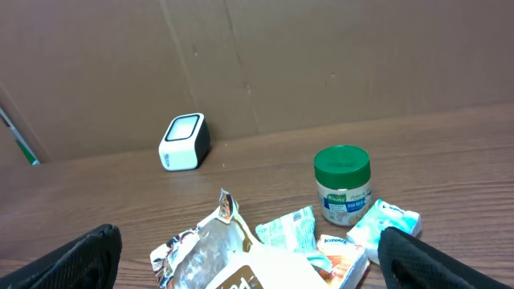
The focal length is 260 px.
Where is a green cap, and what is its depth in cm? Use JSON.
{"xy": [341, 161], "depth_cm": 31.5}
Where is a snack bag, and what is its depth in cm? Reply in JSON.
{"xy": [345, 253], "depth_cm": 26.4}
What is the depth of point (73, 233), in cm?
46.1
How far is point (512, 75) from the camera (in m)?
0.49
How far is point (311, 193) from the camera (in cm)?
40.6
